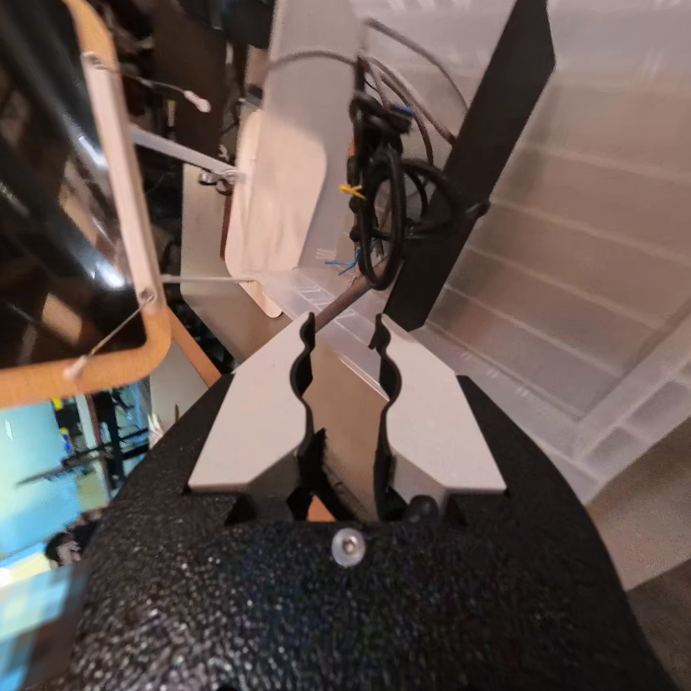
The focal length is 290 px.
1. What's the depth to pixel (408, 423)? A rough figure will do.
Roughly 77 mm.
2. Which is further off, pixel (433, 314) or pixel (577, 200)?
Pixel (433, 314).
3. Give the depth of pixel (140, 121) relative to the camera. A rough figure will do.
Roughly 2107 mm.
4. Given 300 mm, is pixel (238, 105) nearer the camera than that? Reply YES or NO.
NO.
